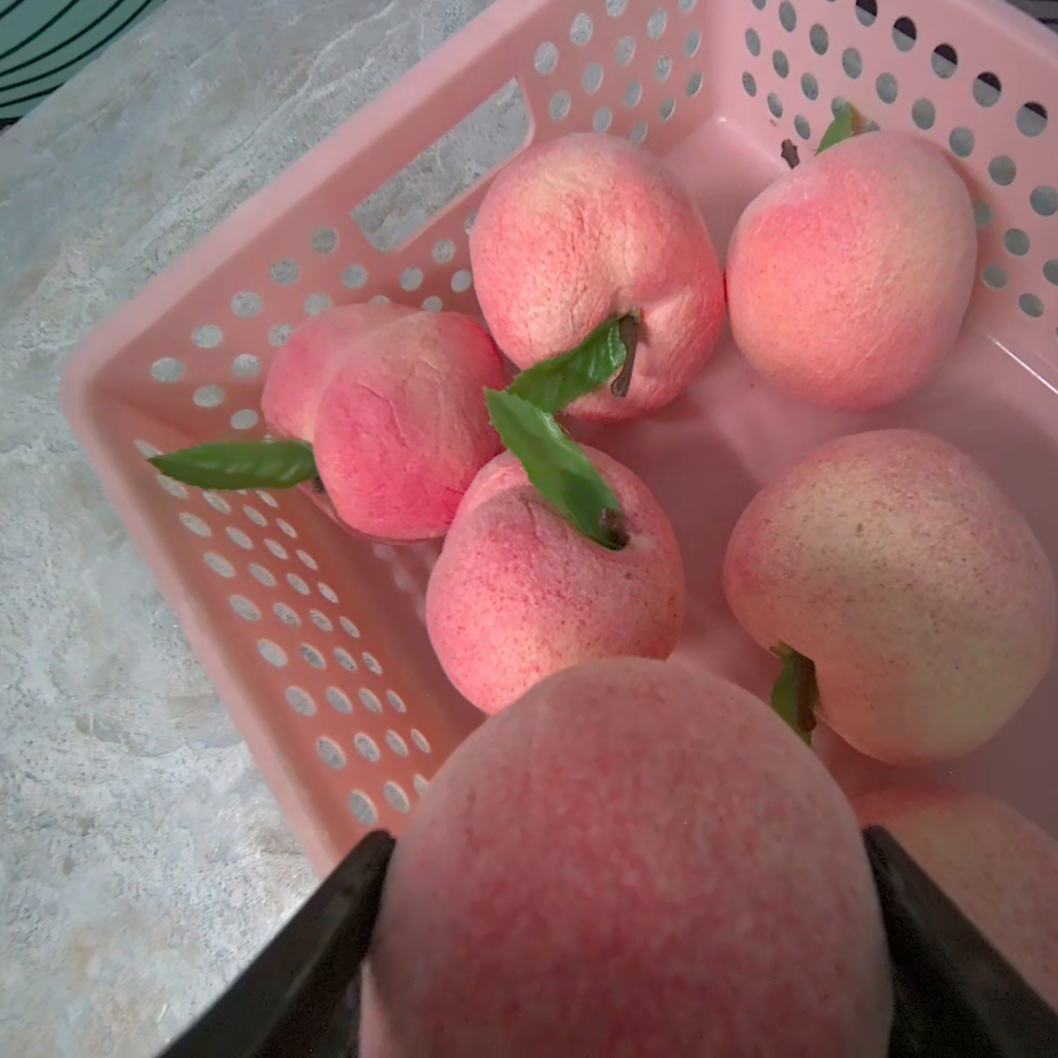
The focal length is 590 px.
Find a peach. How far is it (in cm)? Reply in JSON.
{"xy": [635, 897], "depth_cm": 6.8}
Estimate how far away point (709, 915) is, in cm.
6.7
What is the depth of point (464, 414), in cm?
17.6
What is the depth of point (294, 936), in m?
0.073
